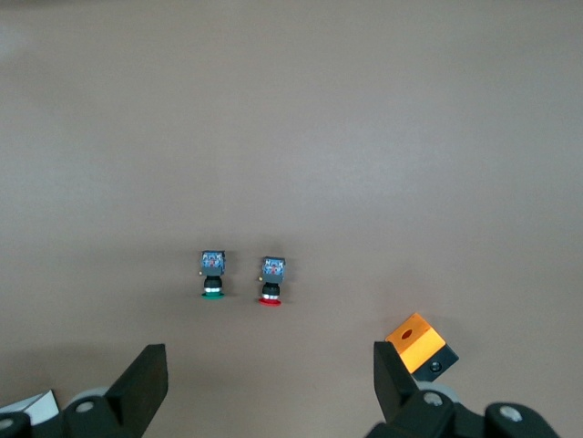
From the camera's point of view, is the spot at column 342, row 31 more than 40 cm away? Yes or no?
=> yes
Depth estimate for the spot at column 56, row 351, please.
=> about 61.4 cm
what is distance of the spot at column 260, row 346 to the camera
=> about 60.7 cm
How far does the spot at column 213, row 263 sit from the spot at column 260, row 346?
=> about 16.9 cm
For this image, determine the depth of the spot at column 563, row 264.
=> about 58.4 cm
